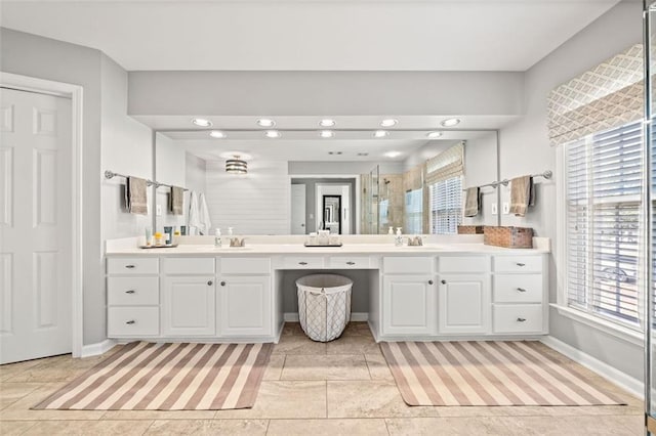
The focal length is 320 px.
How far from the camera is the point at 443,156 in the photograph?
3086 millimetres

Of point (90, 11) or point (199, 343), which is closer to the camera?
point (90, 11)

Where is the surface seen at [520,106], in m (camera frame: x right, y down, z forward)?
(1.66, -0.96, 2.76)

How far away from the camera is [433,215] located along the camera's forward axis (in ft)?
10.1

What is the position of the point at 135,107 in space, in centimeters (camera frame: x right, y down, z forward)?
(-163, -93, 271)

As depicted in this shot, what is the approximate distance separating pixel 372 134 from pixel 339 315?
1699 millimetres

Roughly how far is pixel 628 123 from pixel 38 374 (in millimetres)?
4053

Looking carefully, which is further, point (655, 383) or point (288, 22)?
point (288, 22)

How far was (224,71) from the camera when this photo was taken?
2721 millimetres

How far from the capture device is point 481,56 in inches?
99.0

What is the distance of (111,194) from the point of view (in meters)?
2.56

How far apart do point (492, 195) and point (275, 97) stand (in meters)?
2.22

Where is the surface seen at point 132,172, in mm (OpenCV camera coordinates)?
(-1705, -398, 2791)

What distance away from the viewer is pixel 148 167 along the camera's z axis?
9.84 feet

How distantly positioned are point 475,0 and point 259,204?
2237 mm

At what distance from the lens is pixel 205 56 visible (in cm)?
249

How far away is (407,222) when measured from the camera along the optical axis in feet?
10.1

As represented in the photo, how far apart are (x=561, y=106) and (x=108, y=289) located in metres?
3.71

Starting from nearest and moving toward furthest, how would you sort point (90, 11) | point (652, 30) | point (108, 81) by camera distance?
point (652, 30) → point (90, 11) → point (108, 81)

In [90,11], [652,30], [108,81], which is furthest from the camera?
[108,81]

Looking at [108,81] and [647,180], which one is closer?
[647,180]

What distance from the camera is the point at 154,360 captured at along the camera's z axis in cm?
232

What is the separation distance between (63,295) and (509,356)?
11.1 feet
